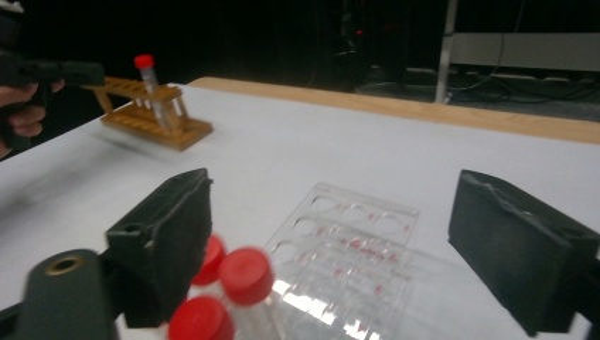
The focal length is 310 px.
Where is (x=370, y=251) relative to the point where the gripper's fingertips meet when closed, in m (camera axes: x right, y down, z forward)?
(0.033, 0.043, 0.072)

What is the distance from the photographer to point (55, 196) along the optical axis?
1.325ft

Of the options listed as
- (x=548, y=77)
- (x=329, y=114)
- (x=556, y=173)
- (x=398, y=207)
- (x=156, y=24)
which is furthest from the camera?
(x=548, y=77)

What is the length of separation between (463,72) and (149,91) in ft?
6.82

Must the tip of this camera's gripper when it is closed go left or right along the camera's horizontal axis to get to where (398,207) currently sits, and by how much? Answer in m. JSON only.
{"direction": "right", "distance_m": 0.058}

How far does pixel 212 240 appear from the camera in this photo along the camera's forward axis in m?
0.13

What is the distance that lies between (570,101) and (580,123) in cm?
156.5

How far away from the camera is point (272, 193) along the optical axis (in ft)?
1.15

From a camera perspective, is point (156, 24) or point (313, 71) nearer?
point (156, 24)

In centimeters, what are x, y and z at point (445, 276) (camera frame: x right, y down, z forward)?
(11.4, 8.4, 23.9)

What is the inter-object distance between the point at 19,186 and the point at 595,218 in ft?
2.23

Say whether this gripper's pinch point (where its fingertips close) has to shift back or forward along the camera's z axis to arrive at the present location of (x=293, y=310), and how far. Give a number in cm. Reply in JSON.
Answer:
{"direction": "forward", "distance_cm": 4.9}

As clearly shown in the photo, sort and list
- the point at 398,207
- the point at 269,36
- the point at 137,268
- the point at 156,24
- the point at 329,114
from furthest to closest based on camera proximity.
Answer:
the point at 269,36 → the point at 156,24 → the point at 329,114 → the point at 398,207 → the point at 137,268

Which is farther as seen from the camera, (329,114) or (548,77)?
(548,77)

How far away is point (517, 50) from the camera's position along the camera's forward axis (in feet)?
4.61

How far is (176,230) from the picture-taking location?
0.07 meters

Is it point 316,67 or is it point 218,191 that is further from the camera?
point 316,67

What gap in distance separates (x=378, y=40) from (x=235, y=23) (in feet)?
3.05

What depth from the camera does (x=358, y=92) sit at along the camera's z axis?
200.5cm

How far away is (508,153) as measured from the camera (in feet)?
1.14

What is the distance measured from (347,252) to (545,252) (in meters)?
0.13

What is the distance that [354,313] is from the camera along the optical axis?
0.509ft

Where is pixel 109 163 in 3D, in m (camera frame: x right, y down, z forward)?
(-0.283, -0.009, 0.456)

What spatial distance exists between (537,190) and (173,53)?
1554 mm

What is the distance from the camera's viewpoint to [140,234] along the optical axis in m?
0.06

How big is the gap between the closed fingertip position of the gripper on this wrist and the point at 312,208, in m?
0.11

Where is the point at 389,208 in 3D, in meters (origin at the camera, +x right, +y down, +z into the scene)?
(0.061, 0.027, 0.208)
